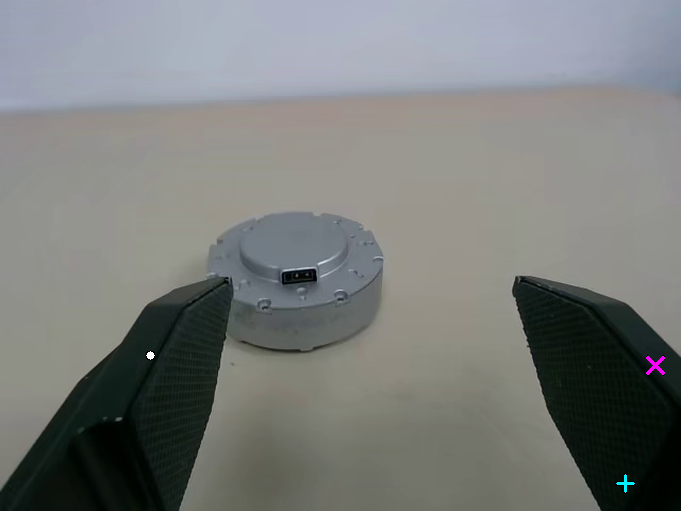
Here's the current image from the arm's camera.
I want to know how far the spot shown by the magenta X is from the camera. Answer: ~6.0 cm.
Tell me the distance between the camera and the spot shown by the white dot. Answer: ~6.2 cm.
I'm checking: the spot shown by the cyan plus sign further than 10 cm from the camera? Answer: No.
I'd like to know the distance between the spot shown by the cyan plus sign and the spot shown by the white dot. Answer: ~7.6 cm.
